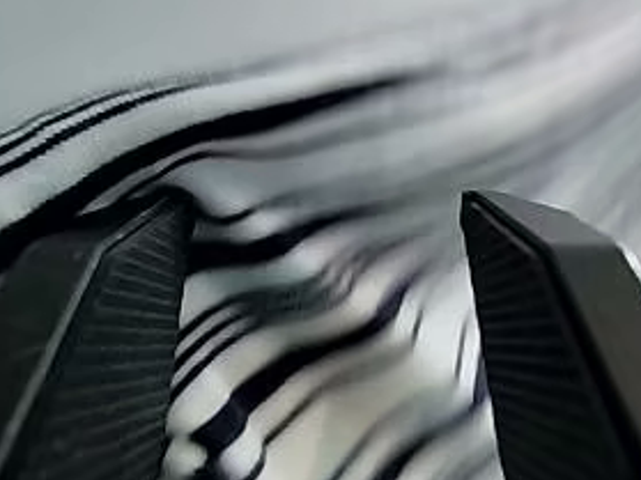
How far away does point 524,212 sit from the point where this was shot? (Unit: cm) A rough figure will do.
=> 8 centimetres
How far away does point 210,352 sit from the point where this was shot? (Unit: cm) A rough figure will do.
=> 10 centimetres
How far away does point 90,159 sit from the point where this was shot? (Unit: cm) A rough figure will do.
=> 9 centimetres
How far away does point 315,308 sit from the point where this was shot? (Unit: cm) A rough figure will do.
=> 12 centimetres
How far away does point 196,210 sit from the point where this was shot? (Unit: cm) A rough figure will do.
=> 10 centimetres
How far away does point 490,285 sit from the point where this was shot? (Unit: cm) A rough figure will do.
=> 9 centimetres
